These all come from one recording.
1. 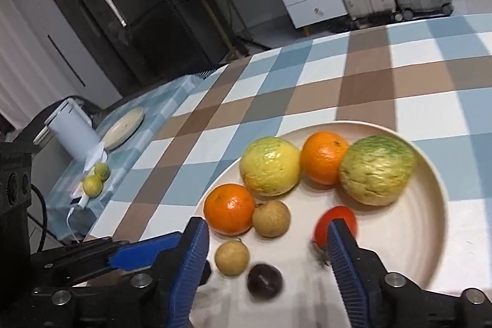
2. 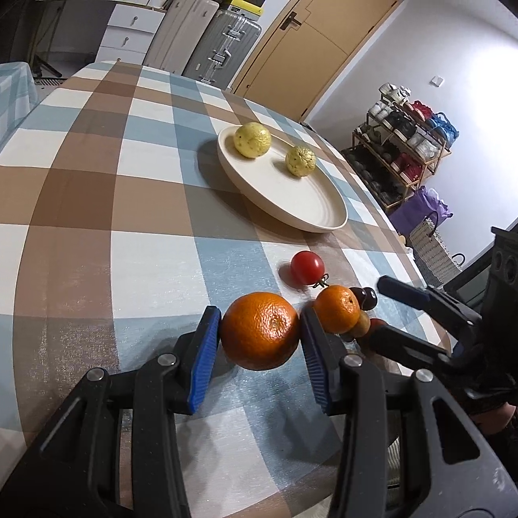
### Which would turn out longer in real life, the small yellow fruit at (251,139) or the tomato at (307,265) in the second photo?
The small yellow fruit

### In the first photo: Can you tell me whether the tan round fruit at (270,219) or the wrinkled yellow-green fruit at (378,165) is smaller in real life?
The tan round fruit

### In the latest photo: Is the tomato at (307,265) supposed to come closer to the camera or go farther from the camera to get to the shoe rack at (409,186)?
Farther

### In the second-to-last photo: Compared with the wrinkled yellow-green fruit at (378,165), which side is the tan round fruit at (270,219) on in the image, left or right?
Left

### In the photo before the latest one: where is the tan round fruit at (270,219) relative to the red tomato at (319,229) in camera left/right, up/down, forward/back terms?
31 mm left / 1 mm up / 30 mm forward

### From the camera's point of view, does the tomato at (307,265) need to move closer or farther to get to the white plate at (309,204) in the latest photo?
Farther

